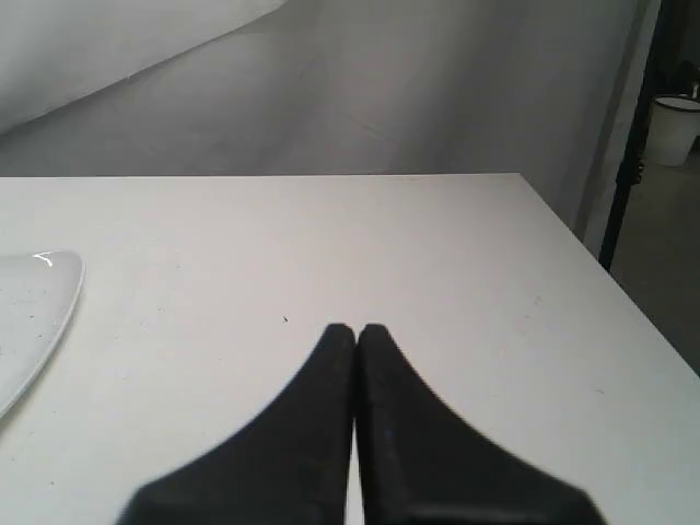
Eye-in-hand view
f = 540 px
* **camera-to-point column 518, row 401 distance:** 35.9 cm
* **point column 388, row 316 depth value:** 43.3 cm
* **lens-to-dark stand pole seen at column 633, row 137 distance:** 78.2 cm
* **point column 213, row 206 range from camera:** 59.2 cm
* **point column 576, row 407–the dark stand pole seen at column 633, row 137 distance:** 56.1 cm
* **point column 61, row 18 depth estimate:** 76.5 cm
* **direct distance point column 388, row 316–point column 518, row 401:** 11.9 cm
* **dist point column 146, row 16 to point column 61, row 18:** 11.5 cm
